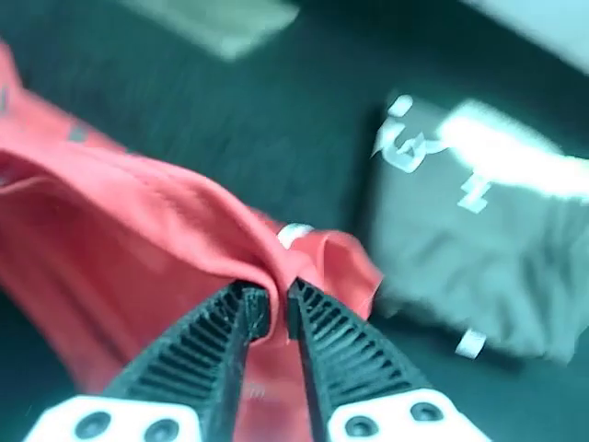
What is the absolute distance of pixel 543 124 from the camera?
13.90 inches

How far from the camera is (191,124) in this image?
0.248m

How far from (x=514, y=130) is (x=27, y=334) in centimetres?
35.2

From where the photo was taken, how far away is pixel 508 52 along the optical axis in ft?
1.162

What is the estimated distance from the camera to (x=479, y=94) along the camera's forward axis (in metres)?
0.334

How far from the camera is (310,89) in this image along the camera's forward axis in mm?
277

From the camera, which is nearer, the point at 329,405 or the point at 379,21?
the point at 329,405

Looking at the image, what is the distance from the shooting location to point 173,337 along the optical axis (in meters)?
0.097

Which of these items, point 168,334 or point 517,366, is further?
point 517,366

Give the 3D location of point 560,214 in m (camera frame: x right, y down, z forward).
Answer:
(0.192, -0.006, 0.314)

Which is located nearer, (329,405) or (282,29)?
(329,405)

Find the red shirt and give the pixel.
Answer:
(138, 221)

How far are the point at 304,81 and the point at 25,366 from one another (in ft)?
0.737

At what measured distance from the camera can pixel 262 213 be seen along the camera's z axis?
0.833ft

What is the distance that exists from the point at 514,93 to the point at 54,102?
1.104 ft

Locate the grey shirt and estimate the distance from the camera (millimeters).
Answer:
(469, 239), 275 millimeters

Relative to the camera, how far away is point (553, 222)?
0.309 metres

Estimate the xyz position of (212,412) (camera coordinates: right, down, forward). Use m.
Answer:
(-0.018, 0.036, 0.079)

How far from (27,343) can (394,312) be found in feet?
0.634
